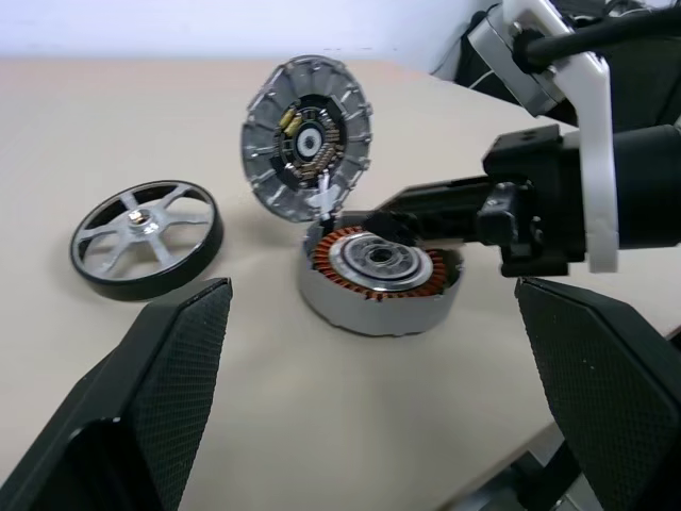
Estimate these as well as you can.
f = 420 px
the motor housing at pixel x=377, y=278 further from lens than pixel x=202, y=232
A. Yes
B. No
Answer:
B
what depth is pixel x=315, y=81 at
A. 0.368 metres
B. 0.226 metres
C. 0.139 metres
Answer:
B
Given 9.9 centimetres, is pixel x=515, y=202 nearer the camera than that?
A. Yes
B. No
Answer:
B
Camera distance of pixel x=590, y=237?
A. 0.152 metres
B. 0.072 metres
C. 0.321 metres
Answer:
A
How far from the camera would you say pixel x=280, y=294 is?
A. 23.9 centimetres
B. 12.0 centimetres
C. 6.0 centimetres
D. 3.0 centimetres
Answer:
A
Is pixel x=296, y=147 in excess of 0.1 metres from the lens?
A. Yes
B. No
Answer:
A
